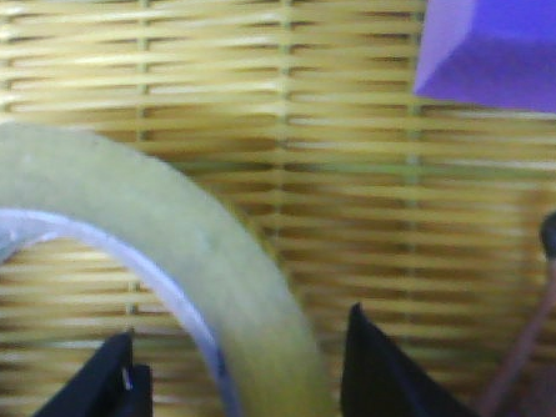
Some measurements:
Q1. How far off is the surface at <384, 415> from whoever took this picture?
1) 18.2 cm 2) 12.3 cm 3) 8.3 cm
A1. 3)

Q2. I want the one farther from the camera, the surface at <447, 315> or the surface at <344, 407>.
1) the surface at <447, 315> 2) the surface at <344, 407>
A2. 1)

Q3. For the log: distance between the surface at <459, 132> and the surface at <344, 407>?
1) 8.1 cm 2) 1.4 cm 3) 4.5 cm 4) 2.5 cm
A3. 1)

Q4. Compare the depth of the surface at <282, 388> and the surface at <397, 166>; which is closer to the camera?
1) the surface at <397, 166> 2) the surface at <282, 388>
A4. 2)

